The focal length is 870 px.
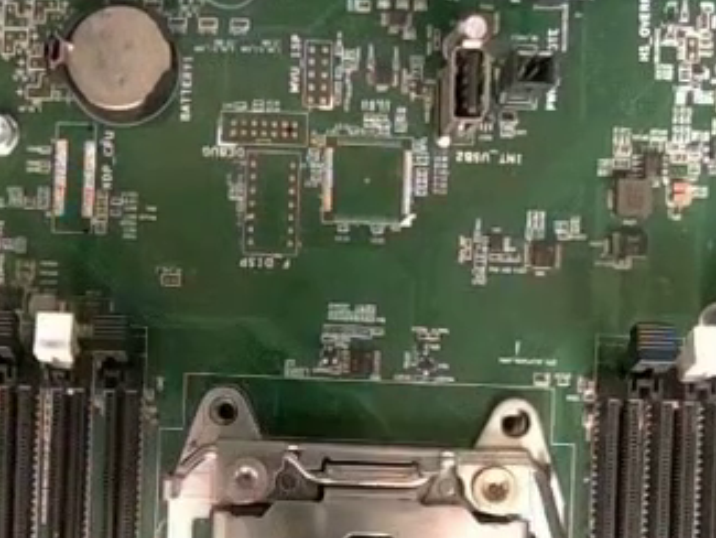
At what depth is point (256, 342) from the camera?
6.57 inches

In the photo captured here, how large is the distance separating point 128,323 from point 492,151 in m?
0.077

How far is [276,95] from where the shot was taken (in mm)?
174

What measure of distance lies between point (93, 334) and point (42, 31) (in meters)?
0.065

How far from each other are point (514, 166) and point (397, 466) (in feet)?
0.204

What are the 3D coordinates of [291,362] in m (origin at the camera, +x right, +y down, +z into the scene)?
(-0.013, 0.018, 0.167)

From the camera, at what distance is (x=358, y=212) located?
0.172m

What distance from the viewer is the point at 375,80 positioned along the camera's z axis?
6.93 inches

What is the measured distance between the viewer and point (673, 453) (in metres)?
0.168

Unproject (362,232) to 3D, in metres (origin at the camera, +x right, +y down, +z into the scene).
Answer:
(0.001, -0.007, 0.172)

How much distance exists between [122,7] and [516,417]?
0.109 m

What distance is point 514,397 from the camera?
17.0 cm

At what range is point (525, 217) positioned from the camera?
6.87 inches

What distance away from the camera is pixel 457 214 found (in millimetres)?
174
